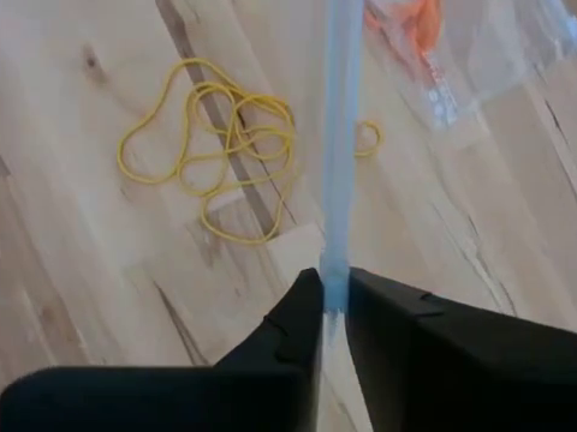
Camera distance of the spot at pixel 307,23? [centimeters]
Its depth is about 26 centimeters.

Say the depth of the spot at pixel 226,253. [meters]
Its depth is about 0.23 meters.

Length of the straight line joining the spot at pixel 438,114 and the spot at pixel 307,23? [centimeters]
11 centimeters

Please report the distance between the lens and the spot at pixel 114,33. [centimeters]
24 centimeters, roughly.

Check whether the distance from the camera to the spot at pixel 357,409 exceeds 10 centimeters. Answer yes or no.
yes

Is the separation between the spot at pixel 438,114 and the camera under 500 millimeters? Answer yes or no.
yes

